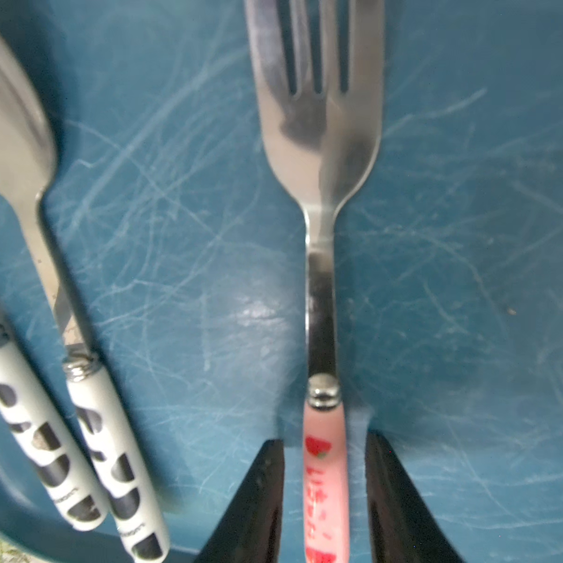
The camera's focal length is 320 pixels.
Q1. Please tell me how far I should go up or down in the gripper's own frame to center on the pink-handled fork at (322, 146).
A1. The gripper should go 3.2 in up.

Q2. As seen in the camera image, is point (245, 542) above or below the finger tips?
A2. In the camera image, point (245, 542) is below the finger tips.

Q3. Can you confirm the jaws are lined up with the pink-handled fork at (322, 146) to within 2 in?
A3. No

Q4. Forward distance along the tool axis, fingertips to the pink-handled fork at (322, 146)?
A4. 0.4 in more.

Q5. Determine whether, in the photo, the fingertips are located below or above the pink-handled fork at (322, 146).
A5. In the photo, the fingertips are below the pink-handled fork at (322, 146).

